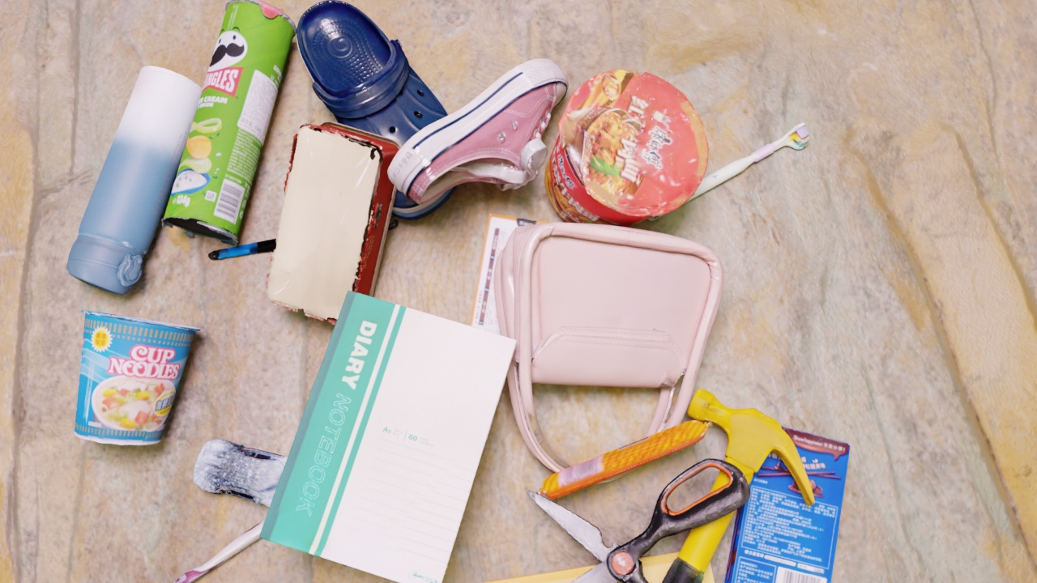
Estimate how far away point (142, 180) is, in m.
0.684
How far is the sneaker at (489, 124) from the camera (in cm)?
68.7
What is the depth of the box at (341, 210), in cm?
66.7
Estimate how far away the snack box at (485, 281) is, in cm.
71.6
